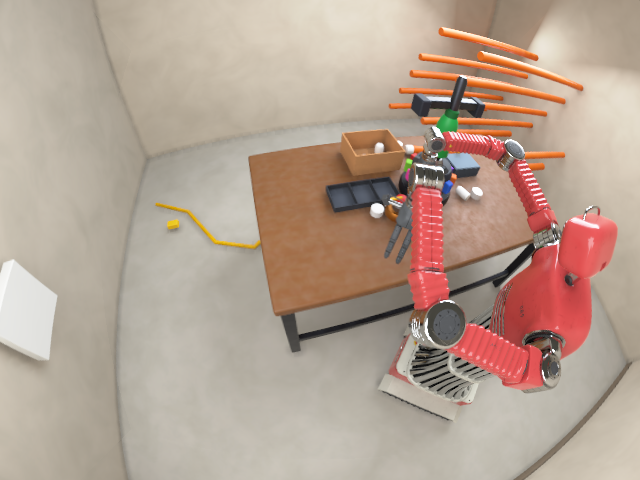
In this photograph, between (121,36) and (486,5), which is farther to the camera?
(486,5)

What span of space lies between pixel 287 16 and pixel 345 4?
0.570 m

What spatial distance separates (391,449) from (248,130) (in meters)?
3.199

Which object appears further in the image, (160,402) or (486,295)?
(486,295)

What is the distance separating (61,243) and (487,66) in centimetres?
364.4

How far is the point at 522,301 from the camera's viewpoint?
26.23 inches

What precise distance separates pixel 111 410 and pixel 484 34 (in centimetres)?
510.7

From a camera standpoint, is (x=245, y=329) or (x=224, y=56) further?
(x=224, y=56)

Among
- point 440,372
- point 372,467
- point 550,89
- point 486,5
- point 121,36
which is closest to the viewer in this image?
point 440,372

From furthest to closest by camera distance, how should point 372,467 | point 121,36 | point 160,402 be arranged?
point 121,36
point 160,402
point 372,467

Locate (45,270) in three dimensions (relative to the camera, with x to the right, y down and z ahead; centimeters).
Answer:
(-149.5, 16.6, 99.1)

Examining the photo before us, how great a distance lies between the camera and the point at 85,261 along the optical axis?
140.8cm

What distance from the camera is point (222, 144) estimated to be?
2.868 metres

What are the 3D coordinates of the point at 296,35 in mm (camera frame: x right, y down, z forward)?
(-225, -1954, 2169)

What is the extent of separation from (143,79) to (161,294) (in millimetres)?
2056

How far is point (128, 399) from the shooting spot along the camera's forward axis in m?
1.337

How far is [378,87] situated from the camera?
2853 millimetres

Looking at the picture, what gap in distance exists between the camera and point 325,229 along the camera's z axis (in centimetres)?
120.9

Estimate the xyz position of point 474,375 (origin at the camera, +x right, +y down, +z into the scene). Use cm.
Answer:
(64.8, 56.8, 95.3)

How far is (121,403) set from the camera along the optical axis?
1.311 m

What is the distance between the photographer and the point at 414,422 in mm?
1366

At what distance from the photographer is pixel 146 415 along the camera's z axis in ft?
4.256

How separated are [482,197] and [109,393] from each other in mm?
2603
